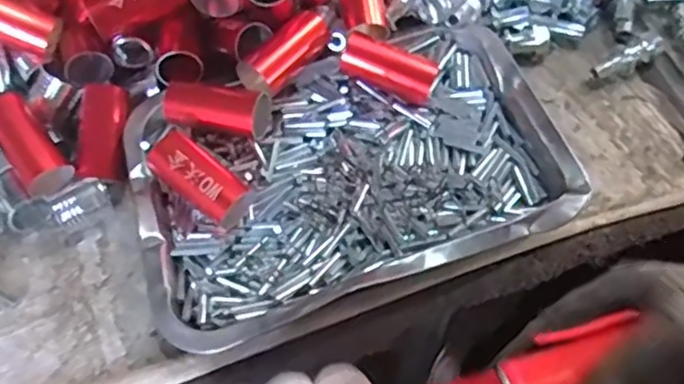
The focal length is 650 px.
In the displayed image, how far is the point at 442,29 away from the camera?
1.476 ft

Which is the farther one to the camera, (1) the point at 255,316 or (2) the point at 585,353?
(1) the point at 255,316

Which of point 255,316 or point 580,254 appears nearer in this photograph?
point 255,316

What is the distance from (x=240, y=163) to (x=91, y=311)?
127 millimetres

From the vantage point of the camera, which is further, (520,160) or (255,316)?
(520,160)

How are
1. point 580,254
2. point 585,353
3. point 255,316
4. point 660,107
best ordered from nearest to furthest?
1. point 585,353
2. point 255,316
3. point 580,254
4. point 660,107

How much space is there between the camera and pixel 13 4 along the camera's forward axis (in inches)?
15.97

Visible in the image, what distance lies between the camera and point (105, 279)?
39.7 centimetres

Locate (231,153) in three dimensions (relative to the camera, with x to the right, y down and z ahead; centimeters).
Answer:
(-7.0, -2.5, 41.3)

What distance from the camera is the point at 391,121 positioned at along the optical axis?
43.1cm

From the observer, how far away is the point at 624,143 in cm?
42.7

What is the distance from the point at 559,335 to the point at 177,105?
25.9cm

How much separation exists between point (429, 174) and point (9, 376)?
0.28 meters

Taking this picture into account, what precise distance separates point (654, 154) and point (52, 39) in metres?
0.40

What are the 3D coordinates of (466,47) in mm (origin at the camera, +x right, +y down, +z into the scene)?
(86, -101, 450)

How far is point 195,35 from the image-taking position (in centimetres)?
45.2

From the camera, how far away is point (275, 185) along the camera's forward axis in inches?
15.87

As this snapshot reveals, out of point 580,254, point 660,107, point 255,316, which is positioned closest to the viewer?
point 255,316

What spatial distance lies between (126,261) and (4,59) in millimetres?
155

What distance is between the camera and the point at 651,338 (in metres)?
0.25

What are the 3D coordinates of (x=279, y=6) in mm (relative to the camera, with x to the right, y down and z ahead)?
(-40, -120, 416)

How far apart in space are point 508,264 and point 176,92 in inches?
9.01

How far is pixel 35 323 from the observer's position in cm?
38.3
